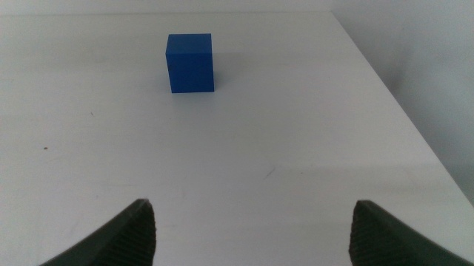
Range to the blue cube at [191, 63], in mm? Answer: 371 mm
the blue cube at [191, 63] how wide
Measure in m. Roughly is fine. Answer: 0.05 m
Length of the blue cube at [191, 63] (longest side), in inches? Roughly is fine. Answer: 3 in
